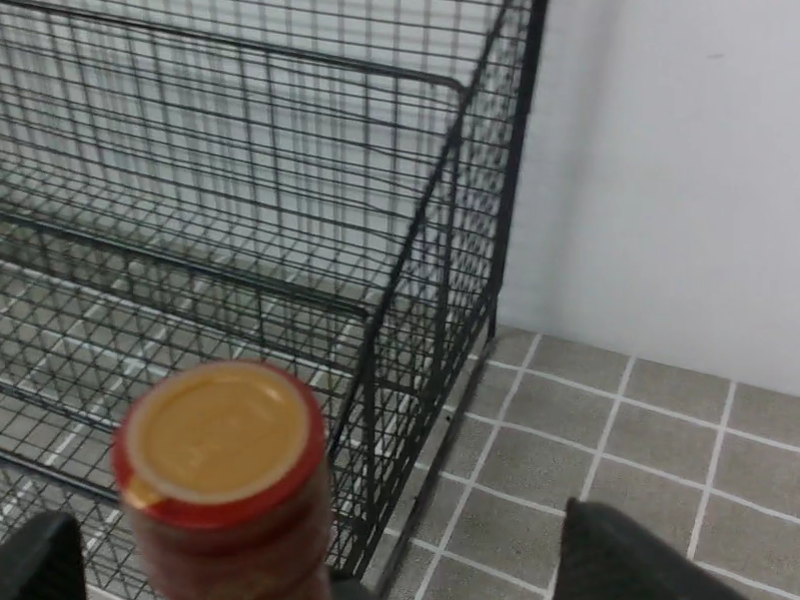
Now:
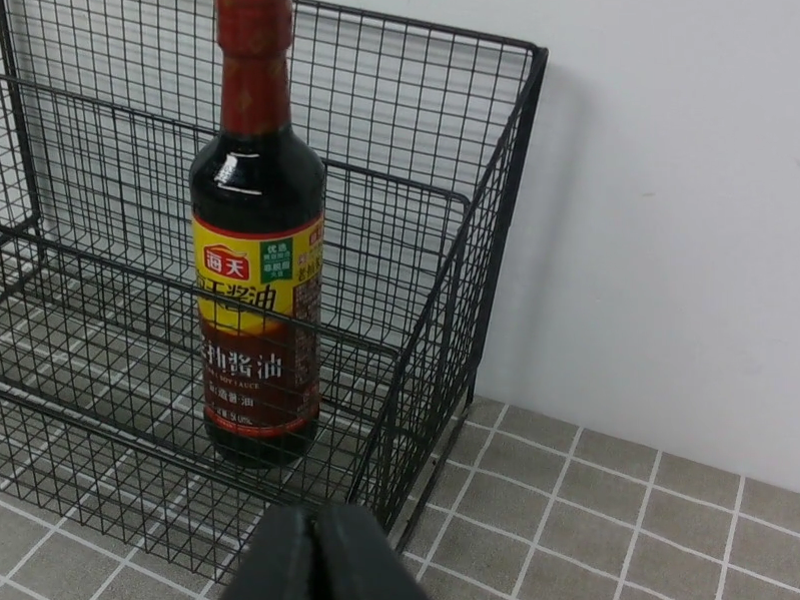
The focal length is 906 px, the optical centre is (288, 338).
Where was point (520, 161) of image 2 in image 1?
[539, 26]
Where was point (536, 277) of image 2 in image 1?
[566, 177]
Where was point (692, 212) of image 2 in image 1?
[775, 76]
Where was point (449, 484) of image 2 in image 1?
[467, 444]
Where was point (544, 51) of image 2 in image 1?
out of view
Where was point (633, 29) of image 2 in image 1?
out of view
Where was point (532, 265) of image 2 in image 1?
[560, 162]
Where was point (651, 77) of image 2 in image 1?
out of view
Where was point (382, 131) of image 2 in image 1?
[354, 0]
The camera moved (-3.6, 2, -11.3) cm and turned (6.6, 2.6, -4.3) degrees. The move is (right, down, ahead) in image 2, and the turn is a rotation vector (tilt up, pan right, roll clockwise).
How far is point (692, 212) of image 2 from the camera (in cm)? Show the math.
In image 1: (775, 76)
Lens distortion: small
Corrected for the turn = (775, 76) rotated by (-6.6, -2.6, 4.3) degrees = (726, 224)
Disparity in x = 726 − 692 = 34 px
Pixels from centre = 726 − 288 = 438 px
Depth = (focal length × move right − pixels from centre × move ahead) / disparity = (906 × (-3.6) − 438 × (-11.3)) / 34 = (-3261.6 − (-4949.4)) / 34 = 1687.8 / 34 = 49.6 cm
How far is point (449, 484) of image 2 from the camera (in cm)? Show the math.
In image 1: (467, 444)
Lens distortion: small
Corrected for the turn = (467, 444) rotated by (-6.6, -2.6, 4.3) degrees = (415, 562)
Disparity in y = 562 − 484 = 78 px
Pixels from centre = 562 − 338 = 224 px
Depth = (focal length × move down − pixels from centre × move ahead) / disparity = (906 × 2 − 224 × (-11.3)) / 78 = (1812 − (-2531.2)) / 78 = 4343.2 / 78 = 55.7 cm
